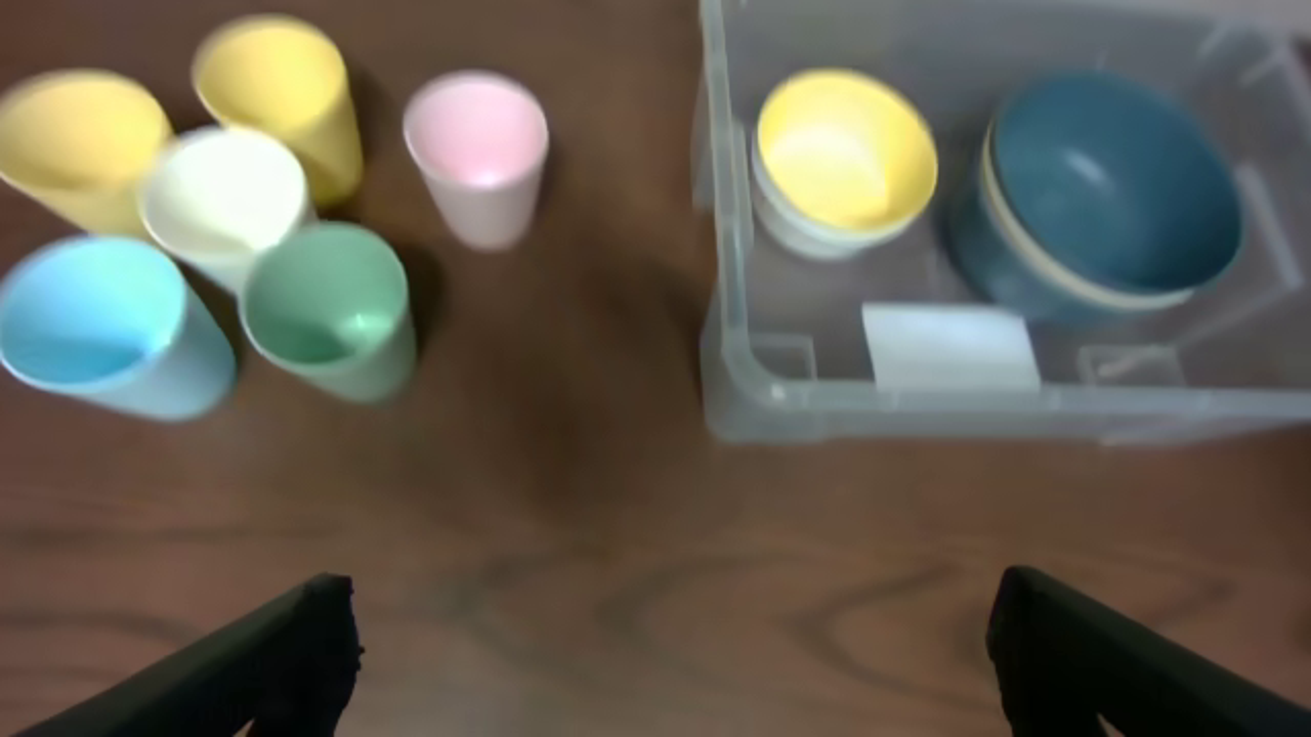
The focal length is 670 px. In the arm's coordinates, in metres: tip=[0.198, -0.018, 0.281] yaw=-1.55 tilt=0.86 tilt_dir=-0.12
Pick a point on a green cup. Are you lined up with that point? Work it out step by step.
Green cup: at (324, 293)
Spot straight below the gripper: (566, 635)
Error right in the image: about -0.147 m
Error up in the image: about 0.174 m
Image right, in the arm's axes = (cos(yaw), sin(yaw)) = (cos(-1.55), sin(-1.55)) = (0.021, -1.000)
Image up, in the arm's axes = (-sin(yaw), cos(yaw)) = (1.000, 0.021)
Move = error right * image right + error up * image up = -0.147 * (0.021, -1.000) + 0.174 * (1.000, 0.021) = (0.171, 0.151) m
New position = tip + move = (0.198, -0.018) + (0.171, 0.151) = (0.369, 0.133) m
Distance to move = sqrt(0.171^2 + 0.151^2) = 0.228 m
Lined up (within 0.02 m)? 0.228 >= 0.02, so no
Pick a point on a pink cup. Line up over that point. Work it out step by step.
Pink cup: at (476, 119)
Spot straight below the gripper: (566, 635)
Error right in the image: about -0.075 m
Error up in the image: about 0.286 m
Image right, in the arm's axes = (cos(yaw), sin(yaw)) = (cos(-1.55), sin(-1.55)) = (0.021, -1.000)
Image up, in the arm's axes = (-sin(yaw), cos(yaw)) = (1.000, 0.021)
Move = error right * image right + error up * image up = -0.075 * (0.021, -1.000) + 0.286 * (1.000, 0.021) = (0.284, 0.081) m
New position = tip + move = (0.198, -0.018) + (0.284, 0.081) = (0.482, 0.063) m
Distance to move = sqrt(0.284^2 + 0.081^2) = 0.295 m
Lined up before the move (within 0.02 m)? 0.295 >= 0.02, so no
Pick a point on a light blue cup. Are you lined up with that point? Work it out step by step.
Light blue cup: at (111, 336)
Spot straight below the gripper: (566, 635)
Error right in the image: about -0.252 m
Error up in the image: about 0.143 m
Image right, in the arm's axes = (cos(yaw), sin(yaw)) = (cos(-1.55), sin(-1.55)) = (0.021, -1.000)
Image up, in the arm's axes = (-sin(yaw), cos(yaw)) = (1.000, 0.021)
Move = error right * image right + error up * image up = -0.252 * (0.021, -1.000) + 0.143 * (1.000, 0.021) = (0.138, 0.255) m
New position = tip + move = (0.198, -0.018) + (0.138, 0.255) = (0.336, 0.237) m
Distance to move = sqrt(0.138^2 + 0.255^2) = 0.290 m
Lined up (within 0.02 m)? 0.290 >= 0.02, so no
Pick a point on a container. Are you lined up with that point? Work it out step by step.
Container: at (1185, 396)
Spot straight below the gripper: (566, 635)
Error right in the image: about 0.288 m
Error up in the image: about 0.110 m
Image right, in the arm's axes = (cos(yaw), sin(yaw)) = (cos(-1.55), sin(-1.55)) = (0.021, -1.000)
Image up, in the arm's axes = (-sin(yaw), cos(yaw)) = (1.000, 0.021)
Move = error right * image right + error up * image up = 0.288 * (0.021, -1.000) + 0.110 * (1.000, 0.021) = (0.116, -0.286) m
New position = tip + move = (0.198, -0.018) + (0.116, -0.286) = (0.314, -0.304) m
Distance to move = sqrt(0.116^2 + (-0.286)^2) = 0.309 m
Lined up (within 0.02 m)? 0.309 >= 0.02, so no
